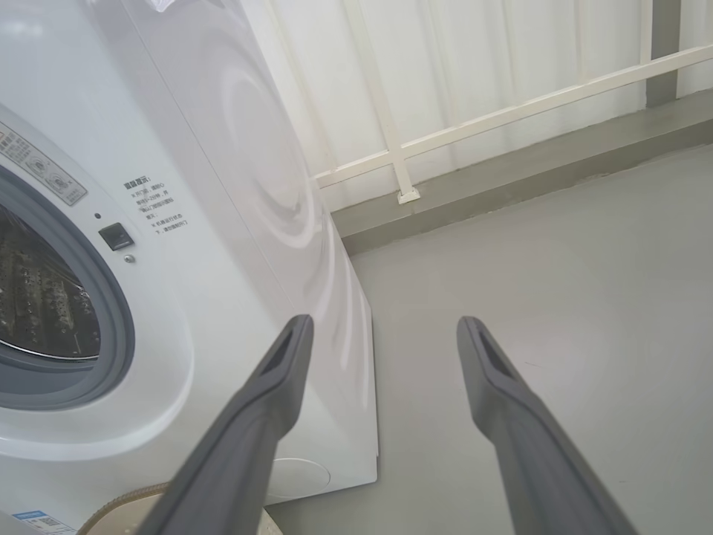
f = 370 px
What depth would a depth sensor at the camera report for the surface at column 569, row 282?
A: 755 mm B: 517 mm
A: 755 mm
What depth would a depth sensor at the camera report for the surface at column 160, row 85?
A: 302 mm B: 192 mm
A: 302 mm
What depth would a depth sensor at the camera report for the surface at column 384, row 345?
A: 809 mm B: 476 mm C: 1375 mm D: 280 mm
A: 809 mm
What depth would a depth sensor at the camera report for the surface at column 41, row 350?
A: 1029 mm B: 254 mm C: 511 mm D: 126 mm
C: 511 mm
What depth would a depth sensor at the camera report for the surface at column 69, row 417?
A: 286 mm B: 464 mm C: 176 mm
B: 464 mm
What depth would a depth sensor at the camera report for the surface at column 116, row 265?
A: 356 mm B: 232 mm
A: 356 mm
